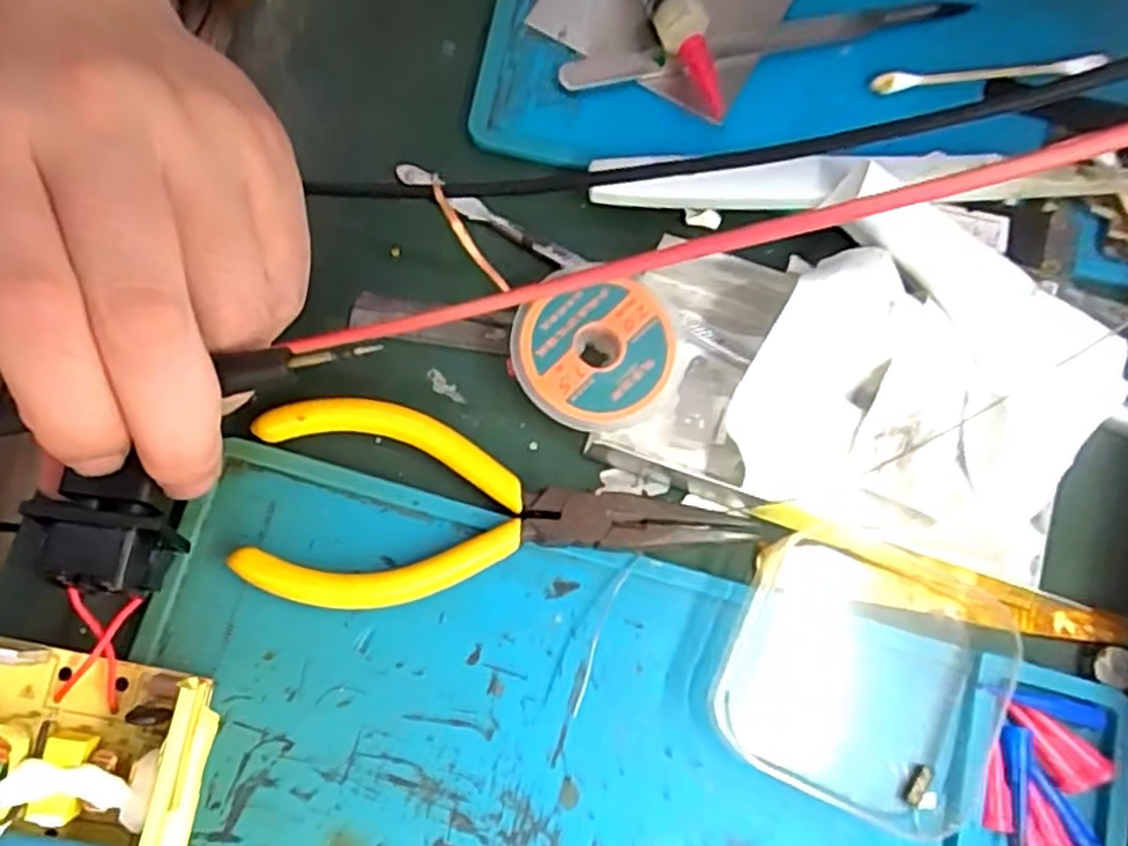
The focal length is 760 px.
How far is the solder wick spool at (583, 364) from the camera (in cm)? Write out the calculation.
Edges: (509, 352), (677, 352)
True size across the line of sight ≈ 4.6 cm
Size in the image = 677 - 509 = 168 px
Distance from the camera = focal length × true size / size in the image = 760 × 4.6 / 168 = 20.8 cm
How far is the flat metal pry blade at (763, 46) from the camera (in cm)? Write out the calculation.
Edges: (557, 80), (971, 6)
True size across the line of sight ≈ 12.7 cm
Size in the image = √((971 - 557)² + (80 - 6)²) = 421 px
Distance from the camera = focal length × true size / size in the image = 760 × 12.7 / 421 = 22.9 cm
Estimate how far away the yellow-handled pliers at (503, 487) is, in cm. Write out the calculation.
Edges: (251, 430), (772, 531)
True size across the line of sight ≈ 13.8 cm
Size in the image = √((772 - 251)² + (531 - 430)²) = 531 px
Distance from the camera = focal length × true size / size in the image = 760 × 13.8 / 531 = 19.8 cm
